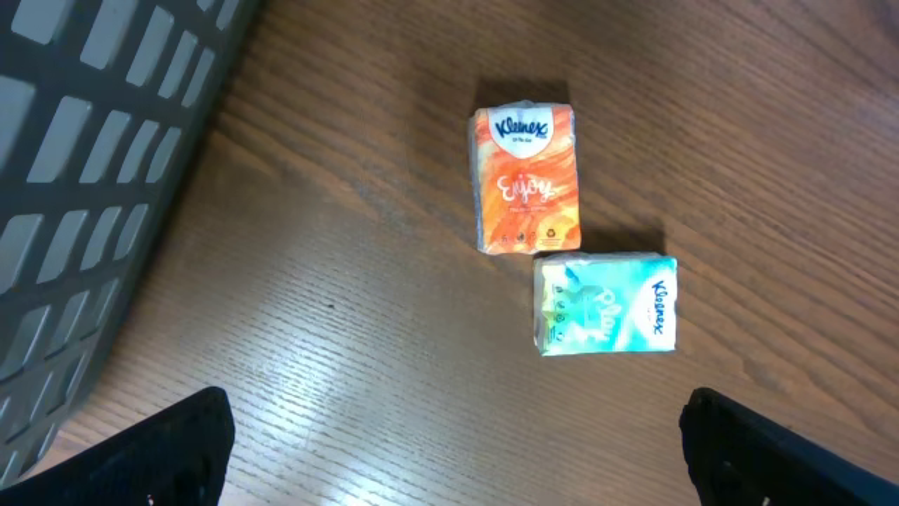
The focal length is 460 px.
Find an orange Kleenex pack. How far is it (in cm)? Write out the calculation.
Pixel: (523, 131)
Opposite edges: (520, 103), (529, 253)
Size in pixels = sqrt((529 - 520)^2 + (253 - 103)^2) = 150 px
Actual size ≈ 7.6 cm
Distance from the camera = focal length * actual size / size in pixels = 460 * 7.6 / 150 = 23.3 cm
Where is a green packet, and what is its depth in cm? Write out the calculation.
Pixel: (604, 294)
Opposite edges: (535, 304), (674, 304)
Size in pixels = 674 - 535 = 139 px
Actual size ≈ 7.4 cm
Distance from the camera = focal length * actual size / size in pixels = 460 * 7.4 / 139 = 24.5 cm
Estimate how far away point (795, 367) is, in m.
0.28
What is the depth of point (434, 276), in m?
0.26
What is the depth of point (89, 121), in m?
0.14
